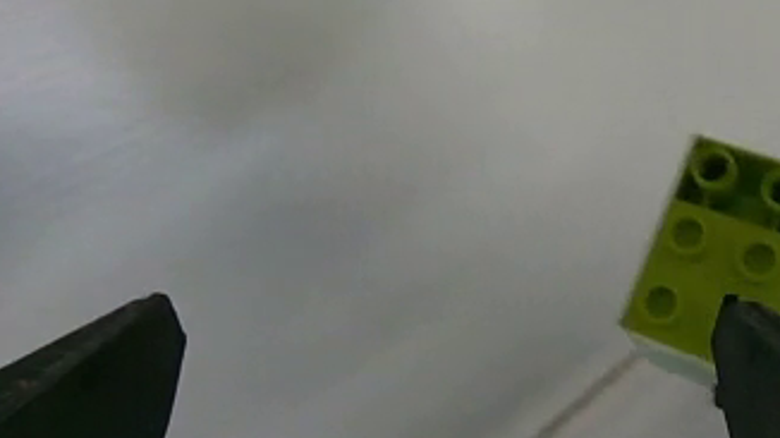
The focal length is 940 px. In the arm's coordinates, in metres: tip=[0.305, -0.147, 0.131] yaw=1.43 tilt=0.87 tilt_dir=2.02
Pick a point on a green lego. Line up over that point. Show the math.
Green lego: pixel (740, 223)
Going straight down, the gripper lands at: (94, 124)
Offset right in the image ≈ 0.082 m
Offset up in the image ≈ -0.010 m
Image right, in the arm's axes = (cos(yaw), sin(yaw)) = (cos(1.43), sin(1.43)) = (0.140, 0.990)
Image up, in the arm's axes = (-sin(yaw), cos(yaw)) = (-0.990, 0.140)
Move = offset right · image right + offset up · image up = 0.082 · (0.140, 0.990) + (-0.010) · (-0.990, 0.140) = (0.021, 0.080) m
Goal = tip + move = (0.305, -0.147) + (0.021, 0.080) = (0.326, -0.067) m
Distance to move = √(0.021² + 0.080²) = 0.083 m
Already lined up (within 0.02 m)? 0.083 ≥ 0.02, so no
